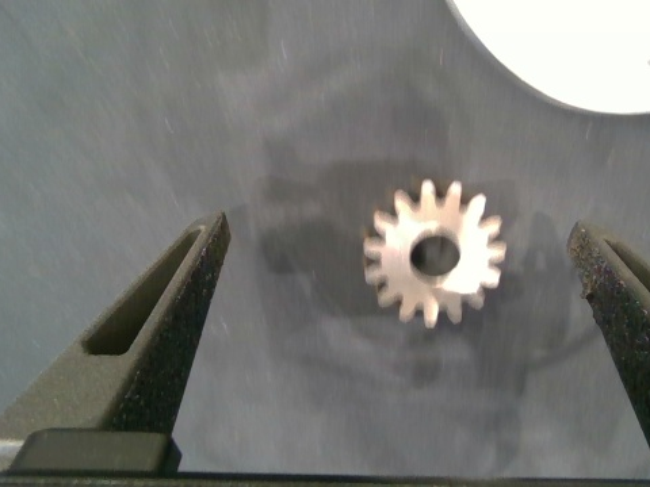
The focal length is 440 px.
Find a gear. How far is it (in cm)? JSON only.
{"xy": [436, 229], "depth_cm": 12.9}
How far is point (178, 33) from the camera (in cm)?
13.3
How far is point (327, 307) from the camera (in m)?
0.155
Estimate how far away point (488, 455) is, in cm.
17.3
